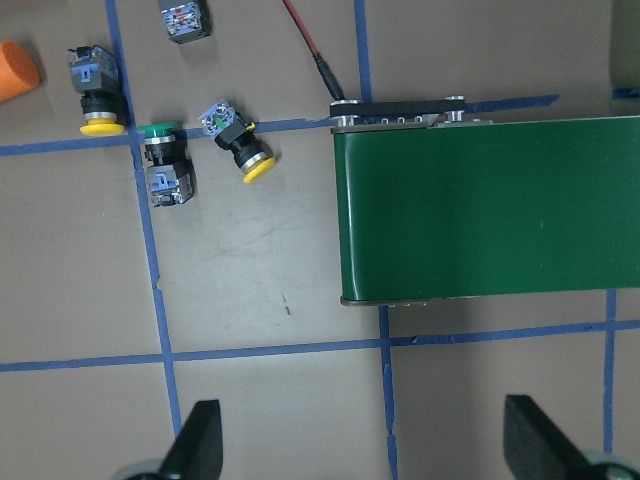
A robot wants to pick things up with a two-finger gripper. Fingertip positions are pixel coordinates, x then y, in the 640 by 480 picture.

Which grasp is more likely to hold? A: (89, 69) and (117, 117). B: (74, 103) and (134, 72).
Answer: B

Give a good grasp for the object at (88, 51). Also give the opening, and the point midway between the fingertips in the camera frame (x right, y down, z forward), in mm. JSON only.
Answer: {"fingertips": [[78, 98], [128, 89]], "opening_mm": 52, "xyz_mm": [-216, -146, 456]}

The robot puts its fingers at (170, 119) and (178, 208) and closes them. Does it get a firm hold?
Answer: Yes

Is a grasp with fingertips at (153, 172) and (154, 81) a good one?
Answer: No

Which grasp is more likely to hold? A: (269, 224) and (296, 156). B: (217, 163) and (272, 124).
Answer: B

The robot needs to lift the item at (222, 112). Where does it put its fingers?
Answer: [[220, 159], [265, 120]]

